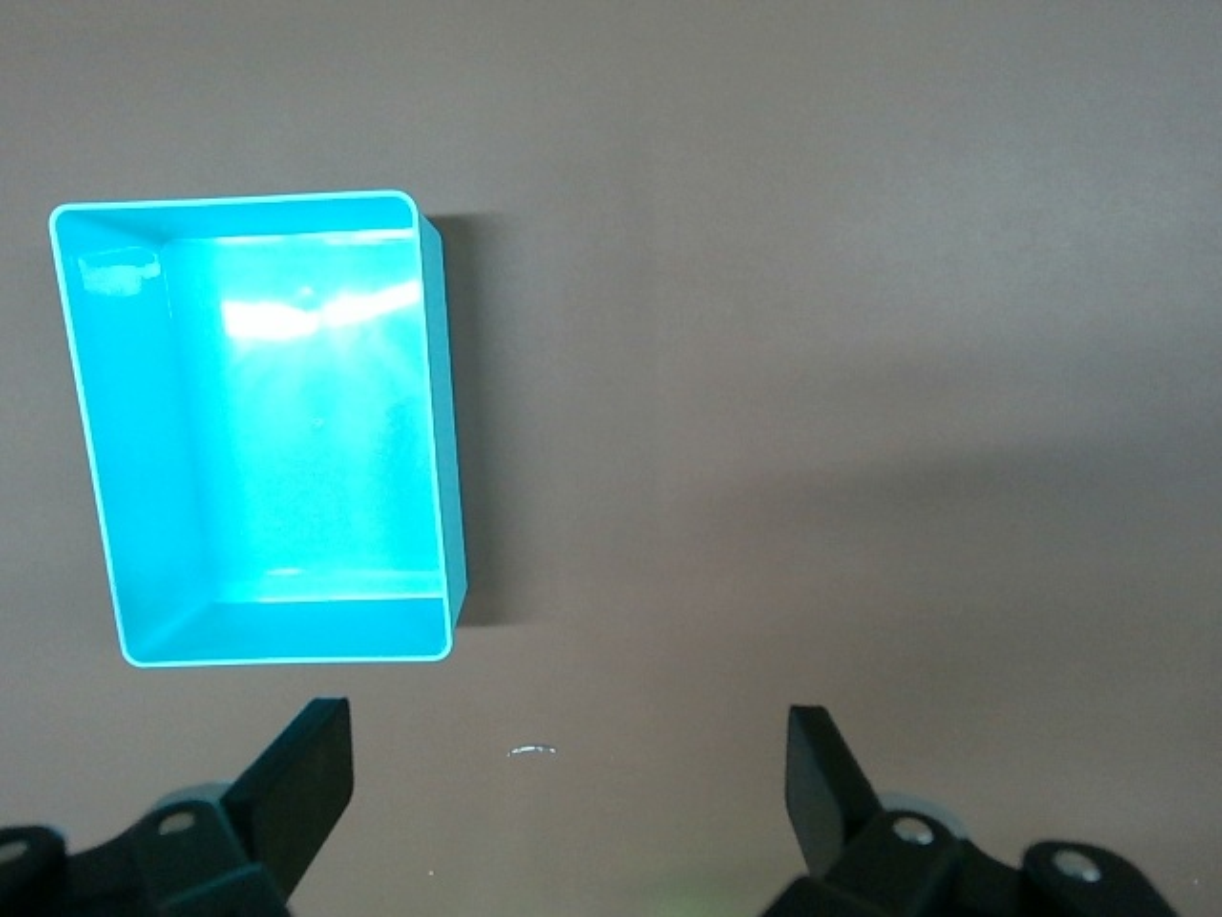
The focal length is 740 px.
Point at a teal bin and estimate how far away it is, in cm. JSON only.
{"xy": [260, 342], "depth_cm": 58.9}
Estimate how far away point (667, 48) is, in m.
0.547
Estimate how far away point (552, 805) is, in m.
0.663
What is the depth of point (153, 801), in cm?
66.5
